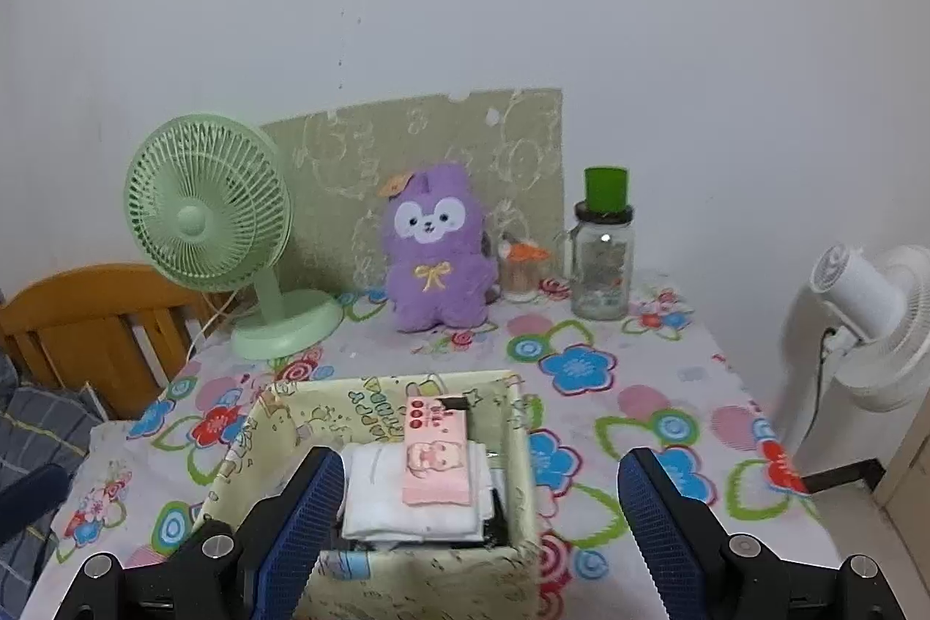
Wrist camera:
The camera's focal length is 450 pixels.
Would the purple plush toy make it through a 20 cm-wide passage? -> Yes.
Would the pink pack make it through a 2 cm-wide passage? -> No.
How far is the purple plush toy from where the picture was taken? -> ~54.2 cm.
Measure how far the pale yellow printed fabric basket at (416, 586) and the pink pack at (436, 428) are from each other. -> ~10.7 cm.
